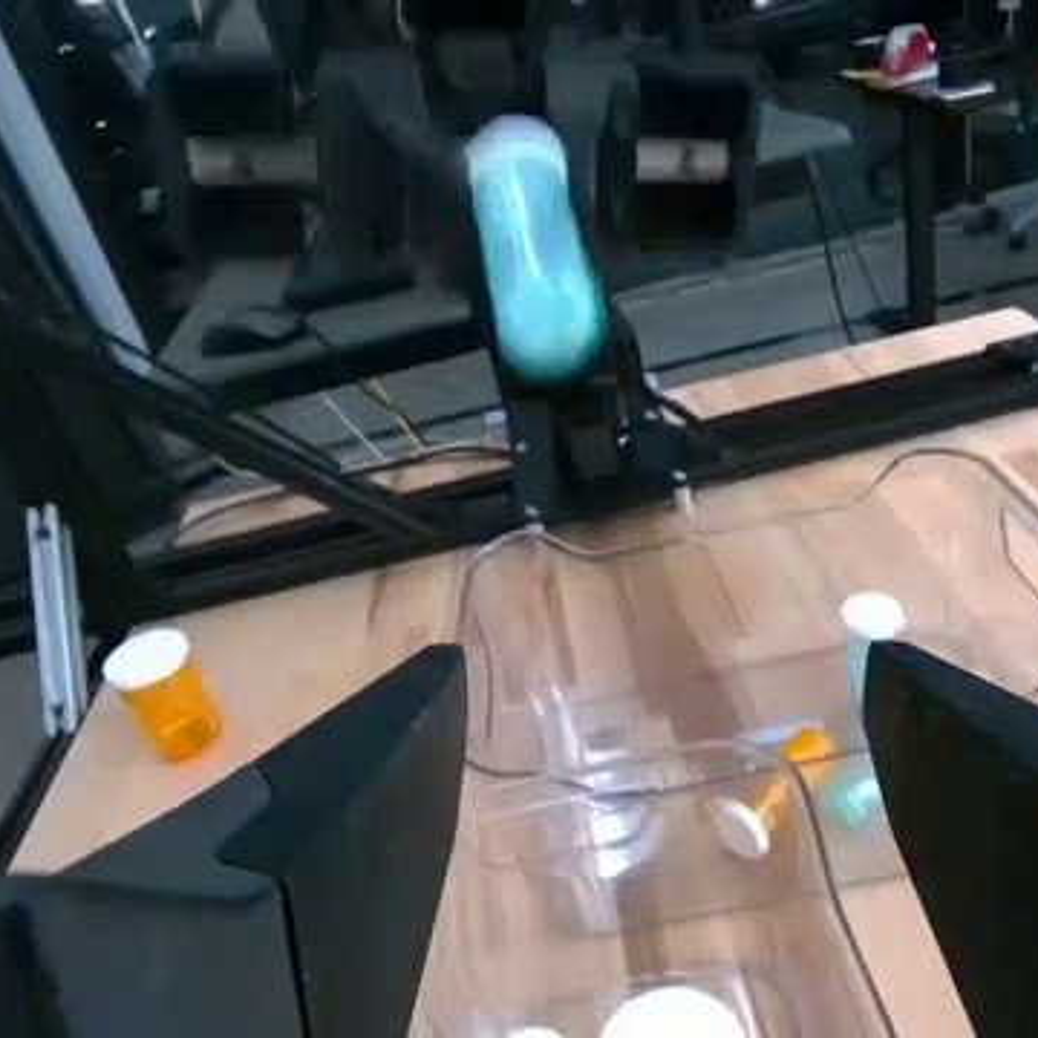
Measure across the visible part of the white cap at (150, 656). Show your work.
Real span ≈ 4.7 cm
Edges: (105, 672), (188, 644)
Span in the image = √((188 − 105)² + (672 − 644)²) = 88 px
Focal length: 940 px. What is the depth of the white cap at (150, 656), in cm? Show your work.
Distance = focal length × real span / span in the image = 940 × 4.7 / 88 = 50.2 cm
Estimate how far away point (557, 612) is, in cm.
58.7
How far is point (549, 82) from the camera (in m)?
0.273
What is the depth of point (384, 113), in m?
0.269
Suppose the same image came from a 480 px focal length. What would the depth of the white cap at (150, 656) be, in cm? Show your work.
Distance = focal length × real span / span in the image = 480 × 4.7 / 88 = 25.6 cm
